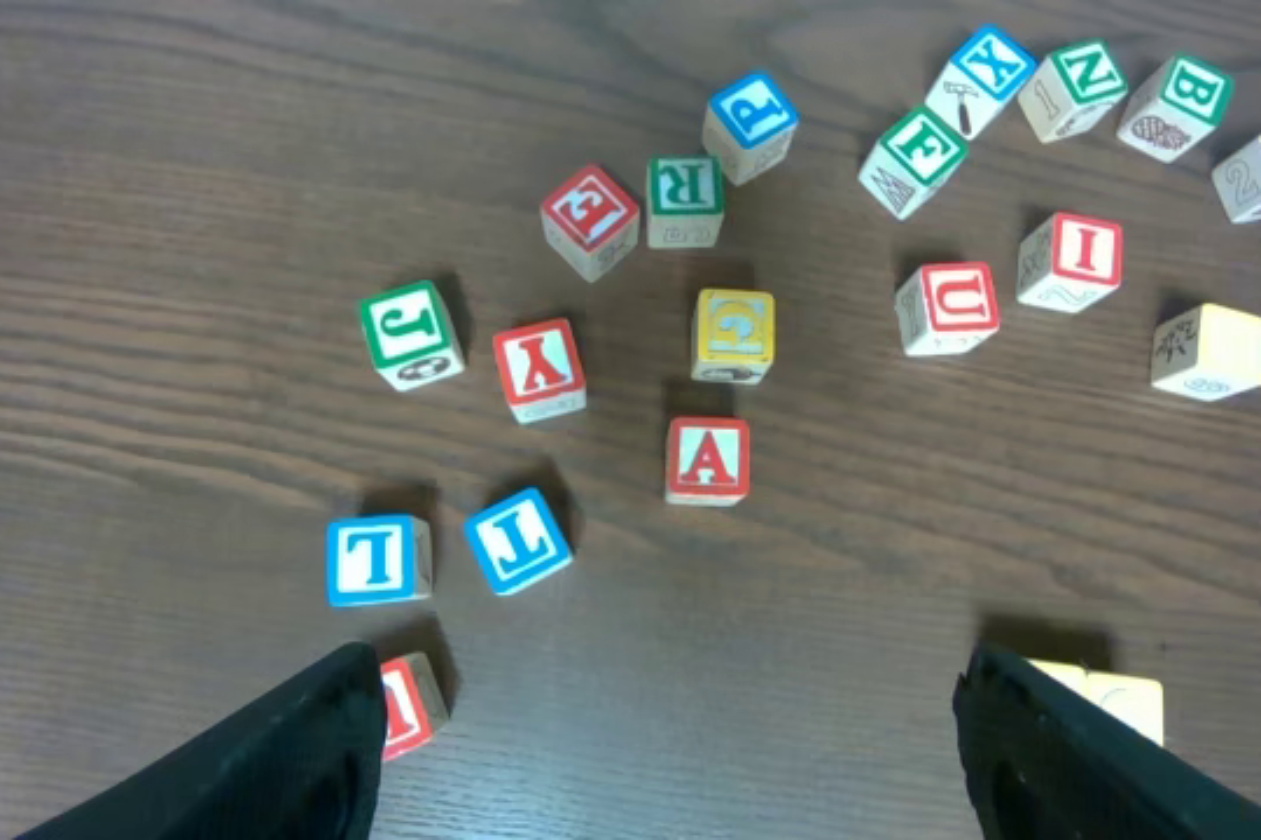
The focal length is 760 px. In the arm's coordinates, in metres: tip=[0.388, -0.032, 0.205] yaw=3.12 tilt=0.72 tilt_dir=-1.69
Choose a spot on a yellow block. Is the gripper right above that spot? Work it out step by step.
Yellow block: pixel (736, 313)
Going straight down, the gripper lands at: (615, 640)
Gap right in the picture ≈ 0.044 m
Gap up in the picture ≈ 0.126 m
Picture right, in the arm's axes = (cos(yaw), sin(yaw)) = (cos(3.12), sin(3.12)) = (-1.000, 0.022)
Picture up, in the arm's axes = (-sin(yaw), cos(yaw)) = (-0.022, -1.000)
Move = gap right × picture right + gap up × picture up = 0.044 × (-1.000, 0.022) + 0.126 × (-0.022, -1.000) = (-0.047, -0.125) m
Target = tip + move = (0.388, -0.032) + (-0.047, -0.125) = (0.341, -0.157) m
Length of the move = √((-0.047)² + (-0.125)²) = 0.134 m
Lined up (within 0.02 m)? 0.134 ≥ 0.02, so no
